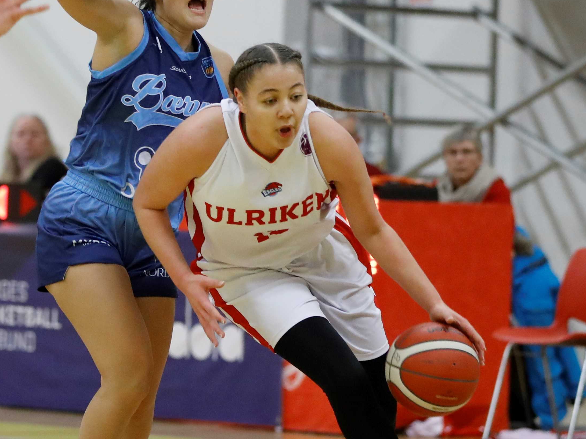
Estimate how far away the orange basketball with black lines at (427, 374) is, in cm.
950.0
